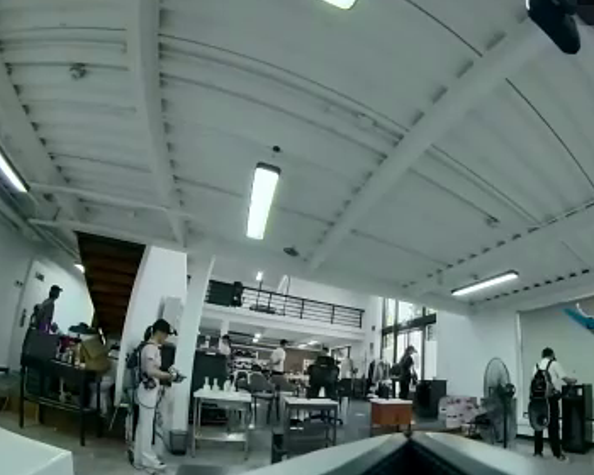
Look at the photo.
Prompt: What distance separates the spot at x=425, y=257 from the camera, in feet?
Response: around 11.0 ft

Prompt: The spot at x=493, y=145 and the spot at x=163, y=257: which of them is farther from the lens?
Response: the spot at x=163, y=257

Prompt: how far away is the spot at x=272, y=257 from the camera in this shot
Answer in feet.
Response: around 13.7 ft

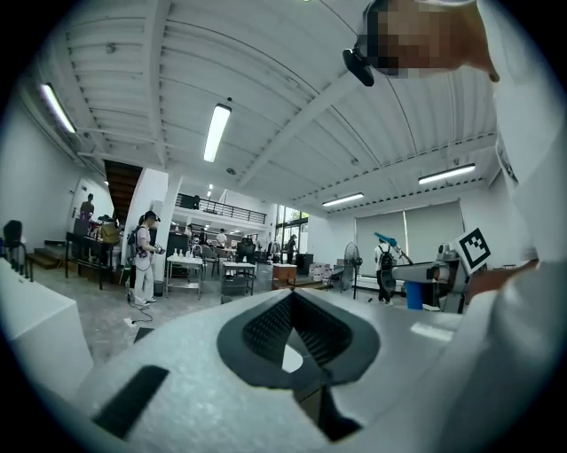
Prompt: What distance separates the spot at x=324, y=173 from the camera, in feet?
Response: around 9.0 ft

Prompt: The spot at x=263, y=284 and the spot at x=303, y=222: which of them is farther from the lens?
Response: the spot at x=303, y=222

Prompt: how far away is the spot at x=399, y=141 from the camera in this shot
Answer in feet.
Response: around 4.8 ft

